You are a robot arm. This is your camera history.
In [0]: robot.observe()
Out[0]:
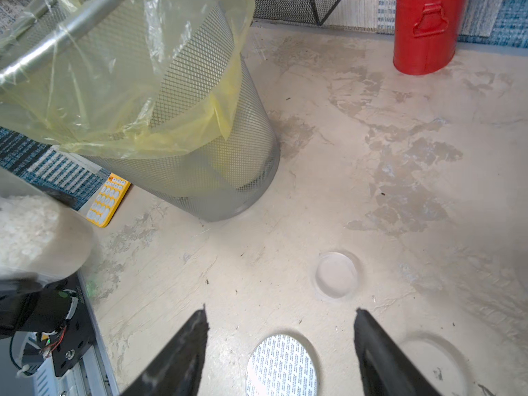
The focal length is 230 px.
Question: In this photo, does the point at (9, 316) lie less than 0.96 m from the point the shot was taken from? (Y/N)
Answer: Y.

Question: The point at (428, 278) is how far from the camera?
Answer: ~0.245 m.

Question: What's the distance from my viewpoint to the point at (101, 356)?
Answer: ~0.390 m.

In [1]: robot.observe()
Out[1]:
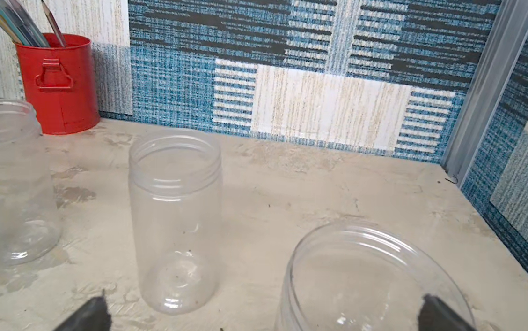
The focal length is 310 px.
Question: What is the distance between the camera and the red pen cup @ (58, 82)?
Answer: ~0.422 m.

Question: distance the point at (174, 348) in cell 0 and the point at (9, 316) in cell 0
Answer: ~0.488 m.

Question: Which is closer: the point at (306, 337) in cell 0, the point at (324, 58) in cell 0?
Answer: The point at (306, 337) in cell 0.

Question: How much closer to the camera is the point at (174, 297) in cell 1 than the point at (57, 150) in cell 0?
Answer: 0.365 m.

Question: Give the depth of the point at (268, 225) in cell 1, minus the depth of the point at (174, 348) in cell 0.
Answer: 0.275 m.

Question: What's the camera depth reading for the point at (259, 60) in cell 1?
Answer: ~0.505 m.

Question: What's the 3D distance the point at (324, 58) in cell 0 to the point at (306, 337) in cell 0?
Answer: ~0.489 m.

